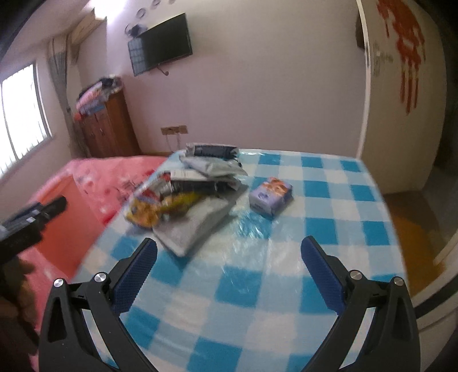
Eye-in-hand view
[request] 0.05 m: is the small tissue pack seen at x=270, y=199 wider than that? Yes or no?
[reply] yes
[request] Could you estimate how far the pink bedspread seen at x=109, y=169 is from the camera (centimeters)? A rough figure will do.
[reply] 81 cm
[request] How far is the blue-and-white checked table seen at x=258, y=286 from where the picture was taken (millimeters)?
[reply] 211 mm
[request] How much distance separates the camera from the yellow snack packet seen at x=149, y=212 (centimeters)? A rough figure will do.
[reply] 31 cm
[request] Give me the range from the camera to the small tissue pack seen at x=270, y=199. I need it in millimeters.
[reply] 303 mm
